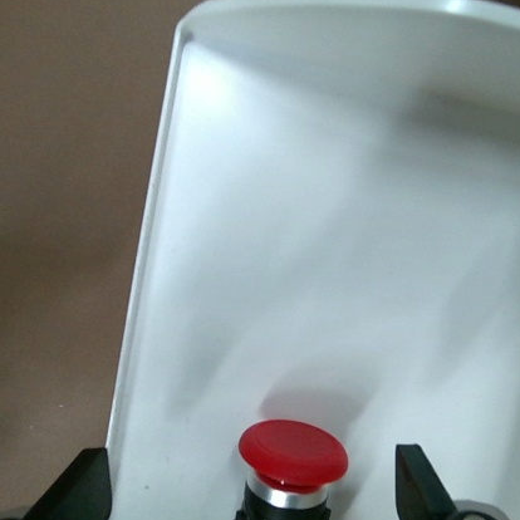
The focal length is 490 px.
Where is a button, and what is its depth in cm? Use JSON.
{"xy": [293, 452], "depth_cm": 16.9}
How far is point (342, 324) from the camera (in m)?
0.185
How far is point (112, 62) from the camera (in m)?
0.308
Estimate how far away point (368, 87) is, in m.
0.173
